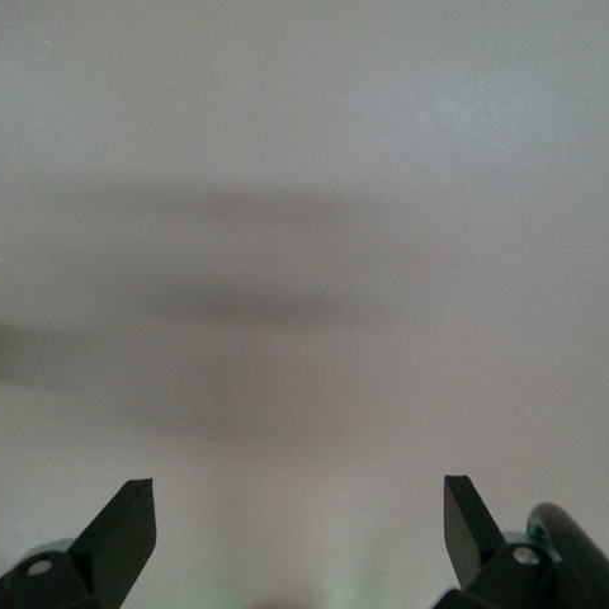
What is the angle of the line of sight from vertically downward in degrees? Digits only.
19
